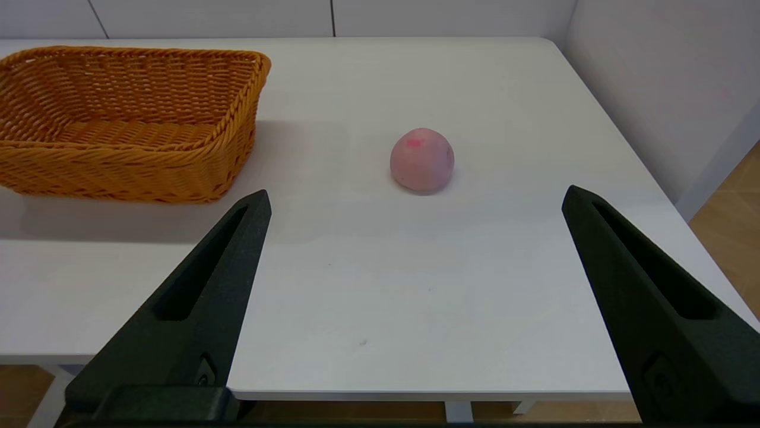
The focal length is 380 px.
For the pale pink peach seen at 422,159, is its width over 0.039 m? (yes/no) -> yes
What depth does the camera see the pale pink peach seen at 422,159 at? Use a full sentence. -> The pale pink peach seen at 422,159 lies at roughly 0.359 m from the camera.
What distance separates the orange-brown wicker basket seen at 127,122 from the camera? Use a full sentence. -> The orange-brown wicker basket seen at 127,122 sits 0.469 m from the camera.
